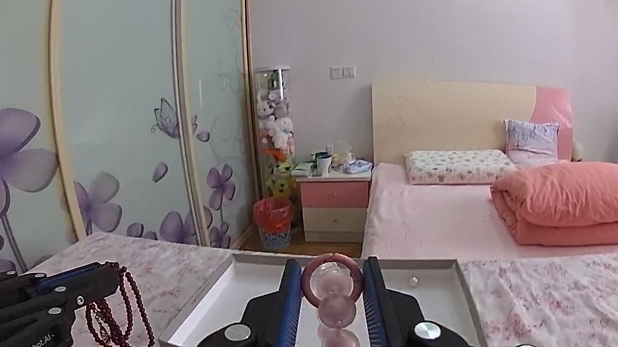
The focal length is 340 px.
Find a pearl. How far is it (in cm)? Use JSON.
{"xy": [337, 310], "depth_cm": 11.4}
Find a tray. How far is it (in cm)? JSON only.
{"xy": [247, 276], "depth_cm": 46.4}
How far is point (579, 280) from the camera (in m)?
0.375
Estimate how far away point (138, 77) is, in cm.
123.3
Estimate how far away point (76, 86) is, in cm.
89.0
